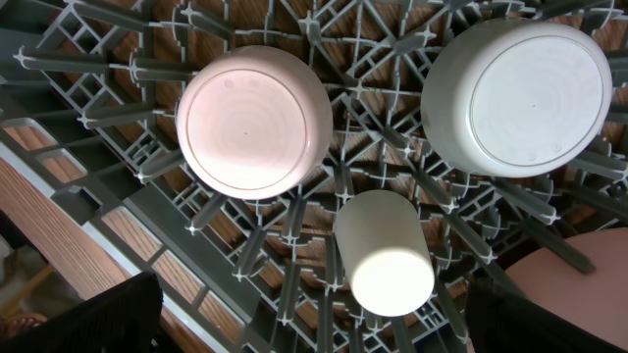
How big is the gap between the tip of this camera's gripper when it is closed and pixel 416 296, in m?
0.148

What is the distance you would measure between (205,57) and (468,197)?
0.274m

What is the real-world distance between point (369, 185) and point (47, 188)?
25.4cm

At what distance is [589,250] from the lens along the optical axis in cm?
25.0

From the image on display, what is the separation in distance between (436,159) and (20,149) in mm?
328

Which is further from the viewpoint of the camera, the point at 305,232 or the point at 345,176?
the point at 305,232

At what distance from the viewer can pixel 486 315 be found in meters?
0.085

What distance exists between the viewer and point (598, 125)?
7.96 inches

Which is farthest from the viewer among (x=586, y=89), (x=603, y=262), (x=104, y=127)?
(x=104, y=127)

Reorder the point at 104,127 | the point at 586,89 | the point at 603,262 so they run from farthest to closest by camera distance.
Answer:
the point at 104,127 > the point at 603,262 > the point at 586,89

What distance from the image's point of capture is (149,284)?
8.9 centimetres

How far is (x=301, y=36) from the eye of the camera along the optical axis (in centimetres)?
26.4

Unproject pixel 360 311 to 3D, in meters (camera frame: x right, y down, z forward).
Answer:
(0.047, 0.140, 0.331)

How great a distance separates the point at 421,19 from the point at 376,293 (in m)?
0.218

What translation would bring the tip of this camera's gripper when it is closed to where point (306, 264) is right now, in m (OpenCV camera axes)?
(-0.008, 0.057, 0.239)

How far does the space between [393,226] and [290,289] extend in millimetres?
122

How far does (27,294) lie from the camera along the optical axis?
1.207 meters

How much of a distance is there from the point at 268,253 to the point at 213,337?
9.4 cm

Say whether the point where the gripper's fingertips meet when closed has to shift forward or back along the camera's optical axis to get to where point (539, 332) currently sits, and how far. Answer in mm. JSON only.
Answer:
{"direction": "back", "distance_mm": 30}

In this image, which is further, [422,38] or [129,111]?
[129,111]

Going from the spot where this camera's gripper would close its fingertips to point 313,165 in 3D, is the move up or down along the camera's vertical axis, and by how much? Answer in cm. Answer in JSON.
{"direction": "up", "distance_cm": 4.2}

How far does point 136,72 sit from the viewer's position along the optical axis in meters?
0.212

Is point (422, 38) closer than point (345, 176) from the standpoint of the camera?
Yes

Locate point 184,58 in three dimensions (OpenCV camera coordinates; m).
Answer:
(-0.114, -0.104, 0.278)

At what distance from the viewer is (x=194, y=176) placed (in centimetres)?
30.6

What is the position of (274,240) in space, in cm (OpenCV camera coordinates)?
(-4.2, 6.5, 32.9)

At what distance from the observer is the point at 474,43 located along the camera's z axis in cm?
20.5
